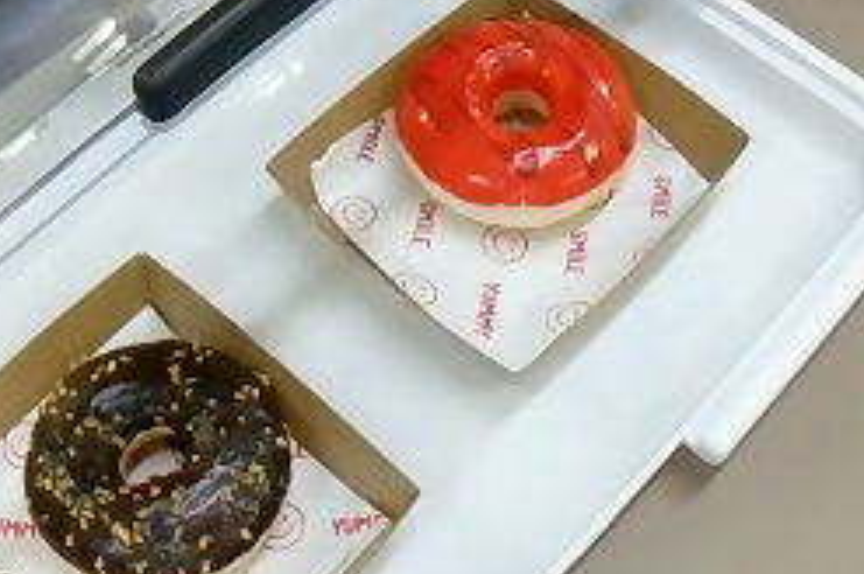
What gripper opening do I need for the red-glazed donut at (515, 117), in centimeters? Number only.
9.2
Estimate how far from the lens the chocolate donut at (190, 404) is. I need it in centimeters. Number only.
43.6
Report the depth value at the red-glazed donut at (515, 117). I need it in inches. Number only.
20.1
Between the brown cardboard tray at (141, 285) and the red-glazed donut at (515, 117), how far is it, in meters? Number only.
0.168
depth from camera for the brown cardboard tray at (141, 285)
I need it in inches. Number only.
18.4
